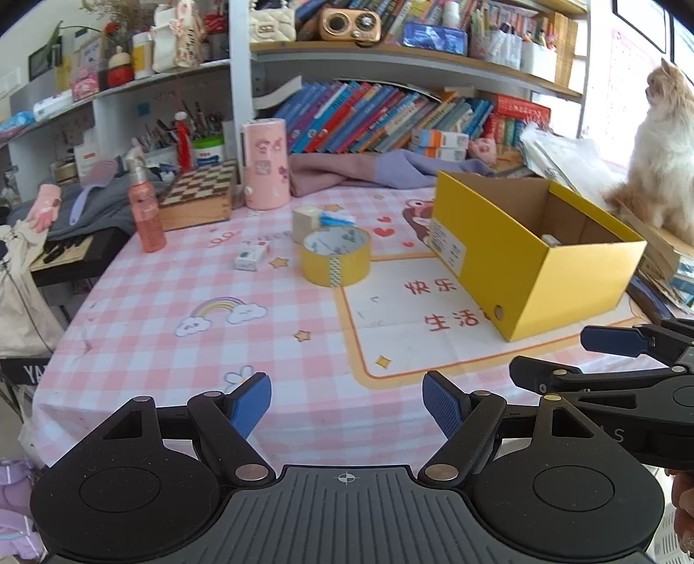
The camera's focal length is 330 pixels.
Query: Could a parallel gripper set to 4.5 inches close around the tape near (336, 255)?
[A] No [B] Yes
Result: [B] Yes
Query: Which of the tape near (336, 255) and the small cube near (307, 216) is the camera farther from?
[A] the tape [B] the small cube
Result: [B] the small cube
